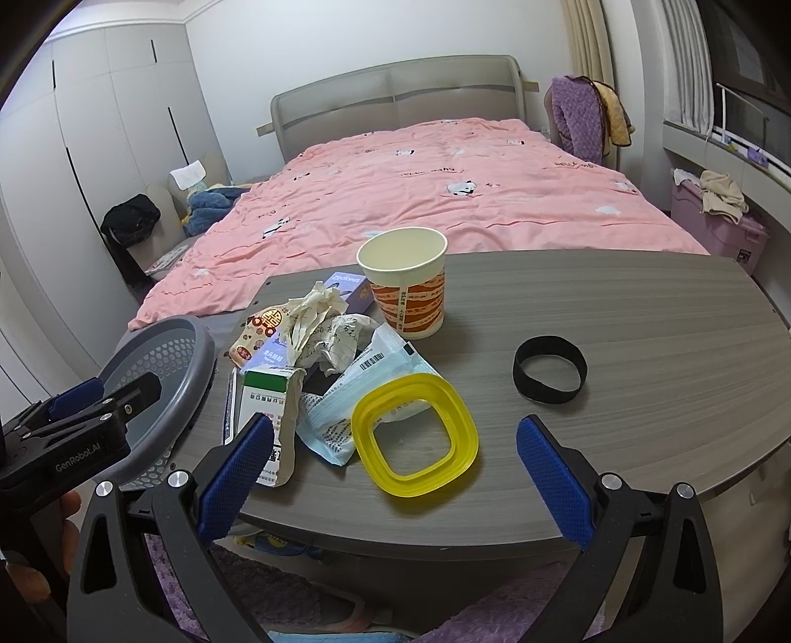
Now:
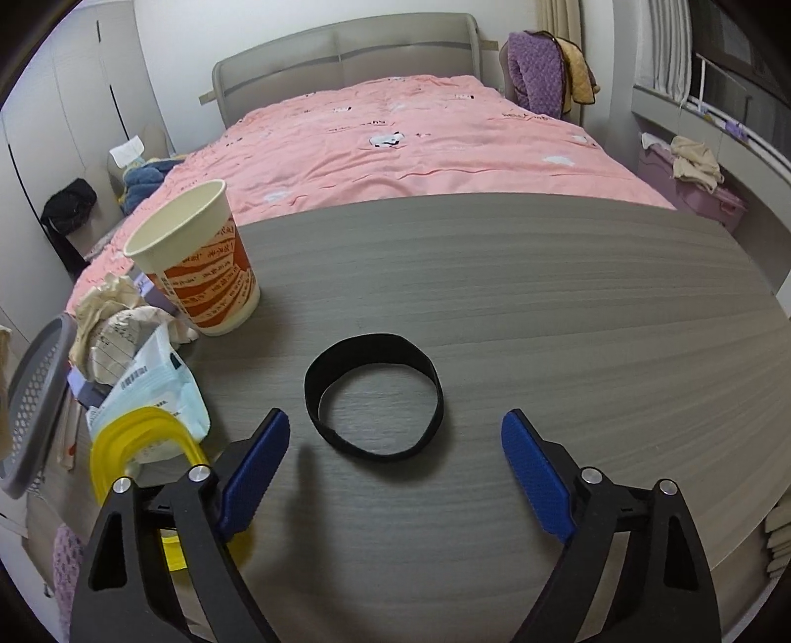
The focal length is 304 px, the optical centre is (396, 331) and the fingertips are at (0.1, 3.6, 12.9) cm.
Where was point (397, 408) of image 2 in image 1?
[559, 377]
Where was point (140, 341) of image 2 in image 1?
[361, 339]
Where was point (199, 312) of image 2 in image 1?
[415, 320]
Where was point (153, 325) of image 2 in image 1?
[371, 328]
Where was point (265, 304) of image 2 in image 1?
[447, 320]
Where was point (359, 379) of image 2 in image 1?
[532, 364]
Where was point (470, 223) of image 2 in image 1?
[568, 274]
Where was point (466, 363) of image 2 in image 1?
[587, 355]
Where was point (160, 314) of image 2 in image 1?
[372, 321]
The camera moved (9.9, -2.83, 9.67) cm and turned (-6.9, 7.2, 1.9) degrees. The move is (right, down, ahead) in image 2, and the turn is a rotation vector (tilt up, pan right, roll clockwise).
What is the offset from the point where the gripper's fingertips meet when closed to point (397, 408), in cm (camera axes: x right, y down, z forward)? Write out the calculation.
Match in image 1: (559, 377)
Lens distortion: too large to triangulate
Estimated depth ≈ 13.2 cm
Right of the camera = (x - centre x) * depth / focal length = (397 - 396) * 13.2 / 304 = 0.0 cm
Down from the camera = (y - centre y) * depth / focal length = (408 - 331) * 13.2 / 304 = 3.3 cm
Offset = (right, down, depth) - fingertips = (0.0, 3.3, 13.2) - (0.1, 3.6, 12.9) = (-0.1, -0.3, 0.3) cm
Between the fingers? yes
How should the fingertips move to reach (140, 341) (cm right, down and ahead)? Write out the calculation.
Match in image 1: (361, 339)
Lens distortion: too large to triangulate
Estimated depth ≈ 13.7 cm
Right of the camera ≈ -15.6 cm
Down from the camera ≈ 0.6 cm
Offset = (right, down, depth) - fingertips = (-15.6, 0.6, 13.7) - (0.1, 3.6, 12.9) = (-15.7, -3.0, 0.8) cm
Between the fingers? no
